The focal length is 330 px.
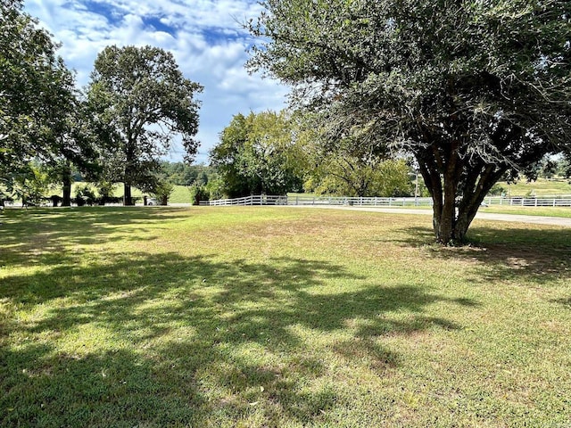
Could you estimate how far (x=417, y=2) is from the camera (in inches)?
215

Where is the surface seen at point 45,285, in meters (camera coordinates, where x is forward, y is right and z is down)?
(4.99, -3.63, 1.09)

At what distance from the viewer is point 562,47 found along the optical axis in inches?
221

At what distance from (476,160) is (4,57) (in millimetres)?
16202

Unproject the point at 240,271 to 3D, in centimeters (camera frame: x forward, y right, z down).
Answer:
(602, -82, 105)

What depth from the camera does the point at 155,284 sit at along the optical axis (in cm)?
514

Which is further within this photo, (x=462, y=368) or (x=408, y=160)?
(x=408, y=160)

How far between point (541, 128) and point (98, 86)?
93.7 feet

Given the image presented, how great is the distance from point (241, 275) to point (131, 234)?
6.33 m

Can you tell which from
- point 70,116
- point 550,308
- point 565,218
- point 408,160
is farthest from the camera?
point 70,116

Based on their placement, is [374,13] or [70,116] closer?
[374,13]

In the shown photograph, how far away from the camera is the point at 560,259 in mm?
7188

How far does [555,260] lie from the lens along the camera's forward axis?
711cm

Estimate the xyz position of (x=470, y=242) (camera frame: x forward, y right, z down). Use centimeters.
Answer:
(877, 492, 77)

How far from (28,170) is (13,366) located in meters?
2.92

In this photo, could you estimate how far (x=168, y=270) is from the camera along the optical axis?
601cm

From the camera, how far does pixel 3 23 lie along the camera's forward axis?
1270 centimetres

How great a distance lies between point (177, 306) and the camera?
4.22 m

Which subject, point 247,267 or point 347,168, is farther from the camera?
point 347,168

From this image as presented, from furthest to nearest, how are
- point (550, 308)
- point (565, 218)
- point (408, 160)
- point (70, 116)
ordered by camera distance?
point (70, 116), point (565, 218), point (408, 160), point (550, 308)

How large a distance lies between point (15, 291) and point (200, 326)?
3.14 meters

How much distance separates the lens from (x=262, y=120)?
34.3m

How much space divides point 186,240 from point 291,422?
25.3 ft
